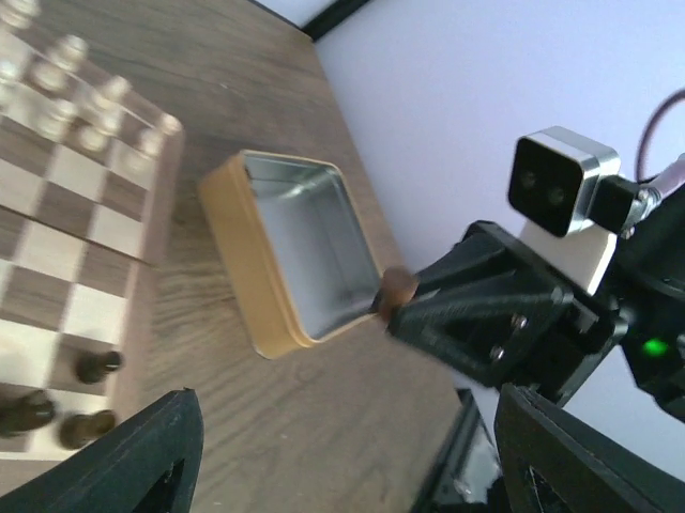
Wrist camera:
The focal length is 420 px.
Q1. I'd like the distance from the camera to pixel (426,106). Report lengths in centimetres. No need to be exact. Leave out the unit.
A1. 73

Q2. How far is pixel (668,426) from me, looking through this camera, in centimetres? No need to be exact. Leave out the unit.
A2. 63

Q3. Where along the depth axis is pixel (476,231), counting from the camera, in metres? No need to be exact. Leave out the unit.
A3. 0.24

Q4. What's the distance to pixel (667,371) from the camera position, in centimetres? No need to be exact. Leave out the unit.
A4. 25

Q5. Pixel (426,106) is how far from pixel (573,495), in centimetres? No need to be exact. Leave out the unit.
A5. 74

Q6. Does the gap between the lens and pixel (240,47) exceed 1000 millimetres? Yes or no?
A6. No

